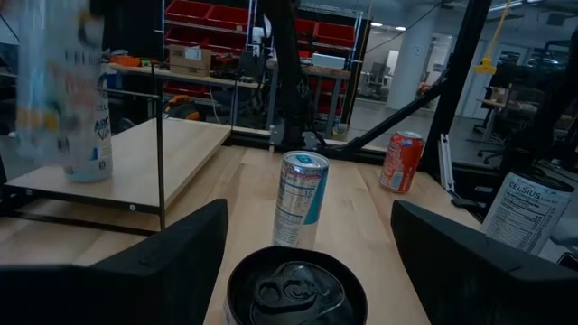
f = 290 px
If you're looking at the white can at 533,198 in the image and want to look at the blue-and-silver can at 305,165 next, which way do you shift your gaze, left or right?
left

If the wrist turned the camera away from the white can at 533,198, would it be turning right or left?
left

If depth keying removed only the more distant of the black can at 292,287 and the blue-and-silver can at 305,165, would the blue-and-silver can at 305,165 disappear from the picture?
yes

If a loop walks image rows from top to bottom, which of the black can at 292,287 or the blue-and-silver can at 305,165 does it hit first?
the blue-and-silver can

